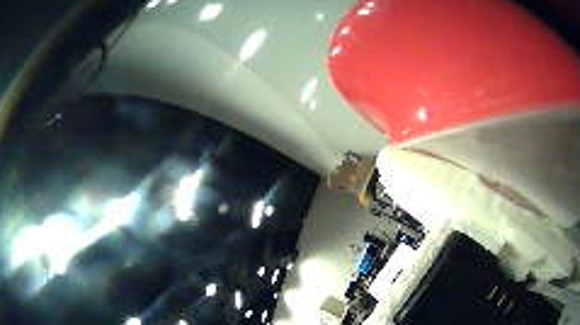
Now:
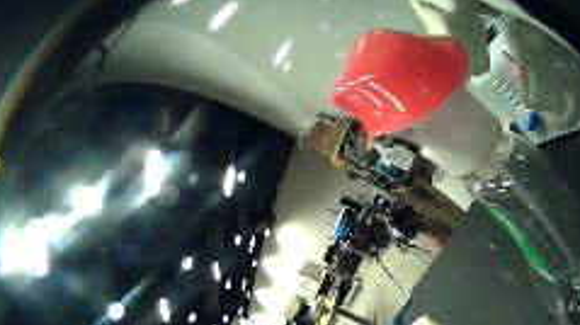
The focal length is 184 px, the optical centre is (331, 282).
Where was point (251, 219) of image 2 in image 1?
[275, 252]
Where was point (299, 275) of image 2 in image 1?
[320, 310]
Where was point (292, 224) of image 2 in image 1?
[315, 260]
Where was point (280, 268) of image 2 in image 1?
[301, 302]
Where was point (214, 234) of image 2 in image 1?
[239, 261]
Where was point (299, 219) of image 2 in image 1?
[322, 255]
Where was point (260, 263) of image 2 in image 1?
[282, 295]
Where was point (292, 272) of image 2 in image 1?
[313, 307]
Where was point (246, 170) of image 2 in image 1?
[273, 204]
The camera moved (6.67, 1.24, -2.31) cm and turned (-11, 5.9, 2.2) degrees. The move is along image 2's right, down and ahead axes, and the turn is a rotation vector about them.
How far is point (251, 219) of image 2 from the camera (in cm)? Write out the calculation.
Match in image 1: (275, 252)
Lens distortion: too large to triangulate
Depth ≈ 500.0 cm
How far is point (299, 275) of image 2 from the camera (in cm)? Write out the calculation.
Match in image 1: (320, 310)
Lens distortion: small
With the camera's turn undone = (320, 310) rotated by (11, -5.9, -2.2) degrees = (301, 275)
Shift in x = 301 - 299 = 2 px, too small to triangulate
Depth ≈ 591.8 cm
